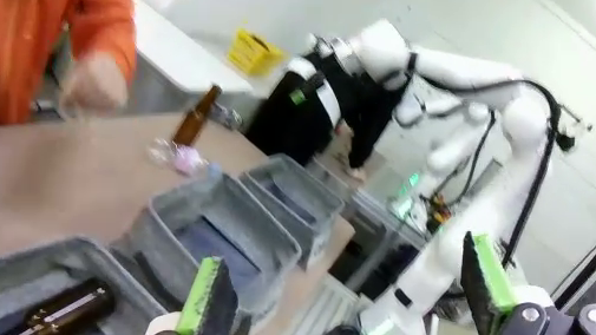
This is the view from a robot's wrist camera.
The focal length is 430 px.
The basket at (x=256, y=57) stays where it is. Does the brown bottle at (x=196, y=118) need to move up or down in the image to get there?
Up.

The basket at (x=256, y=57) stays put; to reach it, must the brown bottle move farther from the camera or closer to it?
Farther.

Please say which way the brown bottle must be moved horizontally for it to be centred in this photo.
Right.

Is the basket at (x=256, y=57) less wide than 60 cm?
Yes.

